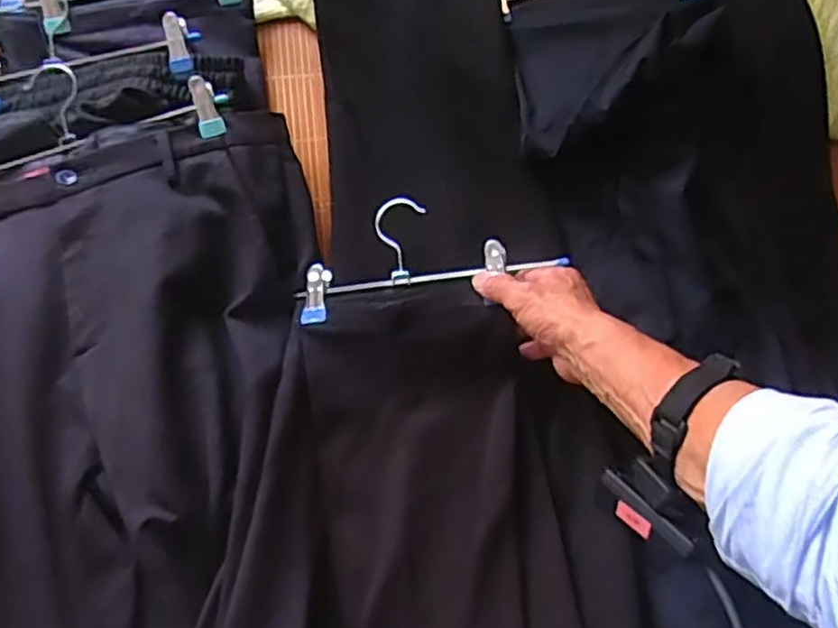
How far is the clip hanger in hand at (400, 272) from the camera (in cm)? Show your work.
Edges: (298, 320), (567, 256)
Real size ≈ 24.6 cm
Size in pixels = √((567 - 298)² + (320 - 256)²) = 277 px
Focal length ≈ 710 px
Depth = focal length · real size / size in pixels = 710 · 24.6 / 277 = 63.1 cm
